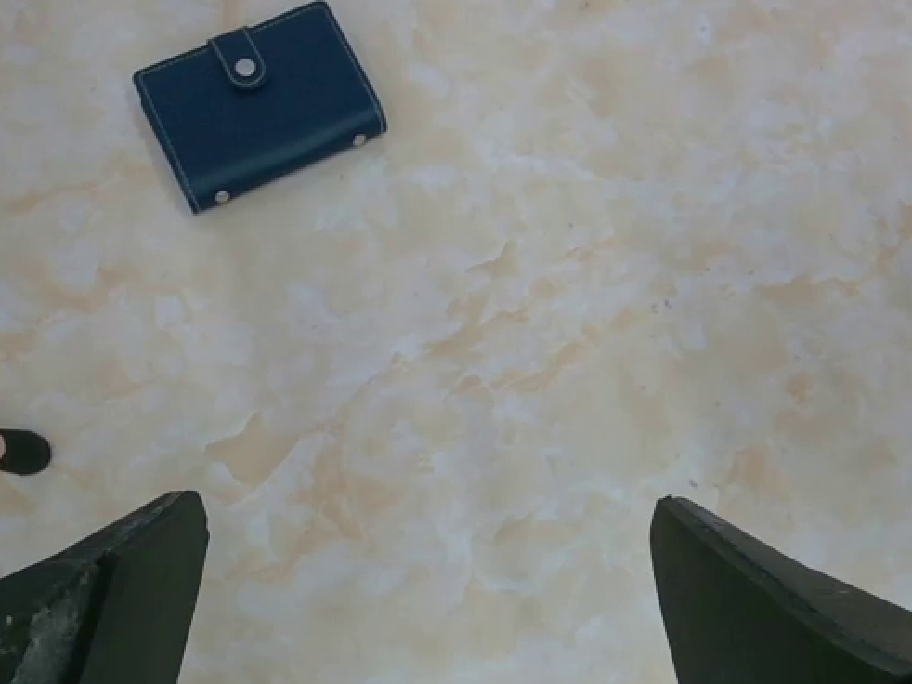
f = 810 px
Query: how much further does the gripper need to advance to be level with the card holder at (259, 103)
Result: Projected onto the approach axis, the distance from the fingertips to the card holder at (259, 103) comes to 28.4 centimetres.
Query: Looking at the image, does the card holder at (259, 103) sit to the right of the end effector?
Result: no
